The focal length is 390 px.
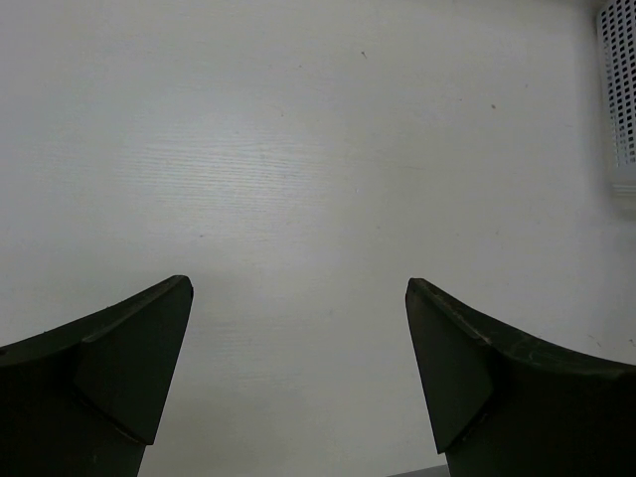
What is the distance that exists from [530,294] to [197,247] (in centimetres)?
45.7

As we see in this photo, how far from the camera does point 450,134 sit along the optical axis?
1.727 feet

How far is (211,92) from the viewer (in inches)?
17.22

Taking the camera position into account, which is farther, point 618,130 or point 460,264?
point 618,130

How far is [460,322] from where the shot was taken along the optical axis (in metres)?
0.10

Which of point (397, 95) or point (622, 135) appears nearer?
point (397, 95)

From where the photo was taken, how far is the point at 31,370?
6.8cm

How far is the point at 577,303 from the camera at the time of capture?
57.4 cm

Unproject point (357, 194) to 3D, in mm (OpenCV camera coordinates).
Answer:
(58, -59, 481)

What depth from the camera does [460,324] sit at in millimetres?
96

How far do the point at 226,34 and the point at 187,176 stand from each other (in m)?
0.17

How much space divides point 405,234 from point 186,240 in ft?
0.88

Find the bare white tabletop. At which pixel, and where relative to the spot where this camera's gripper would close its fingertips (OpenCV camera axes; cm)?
(297, 149), offset (-1.0, -12.7, 31.4)

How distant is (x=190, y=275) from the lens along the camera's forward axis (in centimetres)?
42.0

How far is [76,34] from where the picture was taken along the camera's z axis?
0.40m

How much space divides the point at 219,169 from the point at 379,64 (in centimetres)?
25.1

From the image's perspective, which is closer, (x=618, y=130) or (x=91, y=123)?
(x=91, y=123)

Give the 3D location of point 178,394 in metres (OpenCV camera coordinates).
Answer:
(-0.139, 0.160, 0.408)
